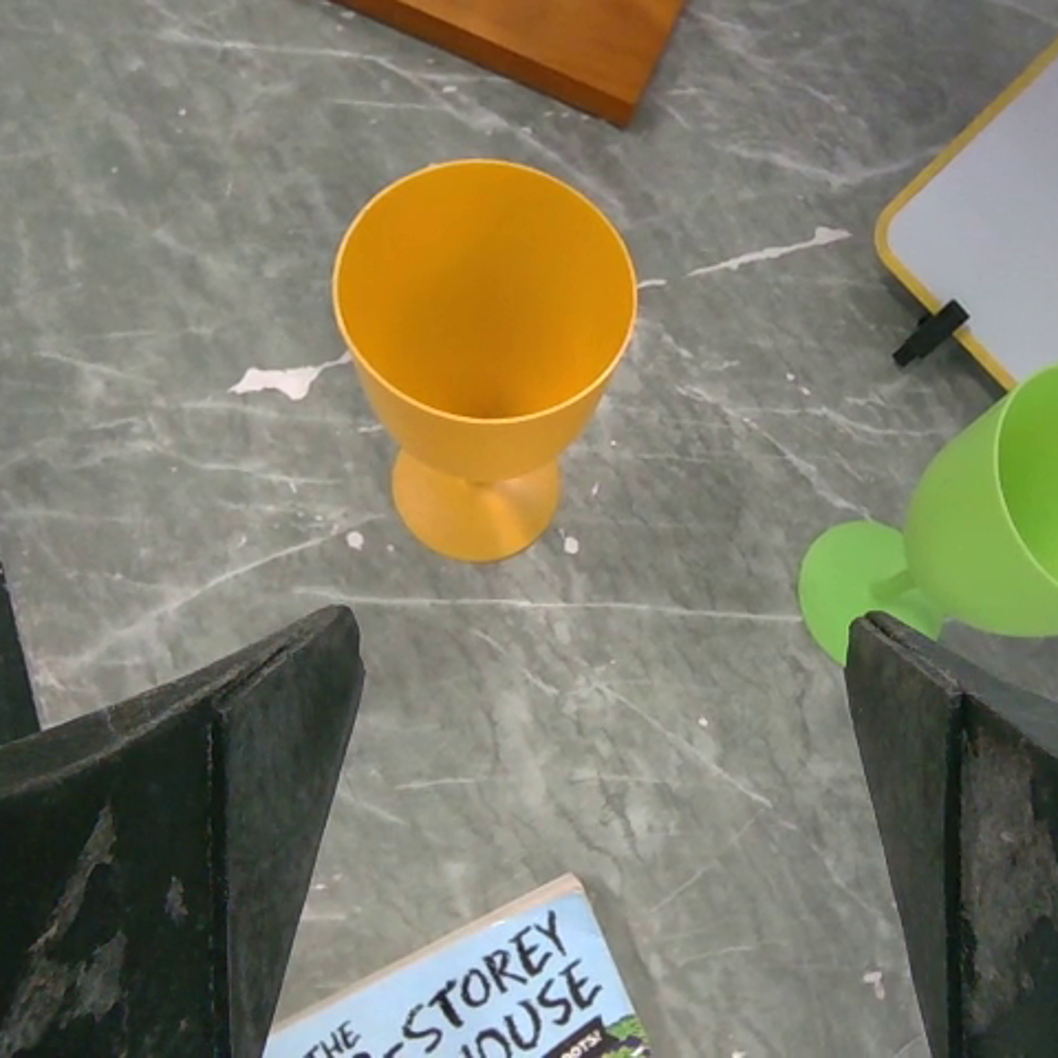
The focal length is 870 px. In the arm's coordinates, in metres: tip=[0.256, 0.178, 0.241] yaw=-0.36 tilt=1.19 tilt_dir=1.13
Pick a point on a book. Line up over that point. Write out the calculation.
Book: pixel (523, 981)
Going straight down, the gripper lands at: (524, 719)
Gap right in the picture ≈ 0.002 m
Gap up in the picture ≈ -0.097 m
Picture right, in the arm's axes = (cos(yaw), sin(yaw)) = (cos(-0.36), sin(-0.36)) = (0.936, -0.352)
Picture up, in the arm's axes = (-sin(yaw), cos(yaw)) = (0.352, 0.936)
Move = gap right × picture right + gap up × picture up = 0.002 × (0.936, -0.352) + (-0.097) × (0.352, 0.936) = (-0.032, -0.091) m
Goal = tip + move = (0.256, 0.178) + (-0.032, -0.091) = (0.224, 0.087) m
Length of the move = √((-0.032)² + (-0.091)²) = 0.096 m
Lined up already (within 0.02 m)? 0.096 ≥ 0.02, so no
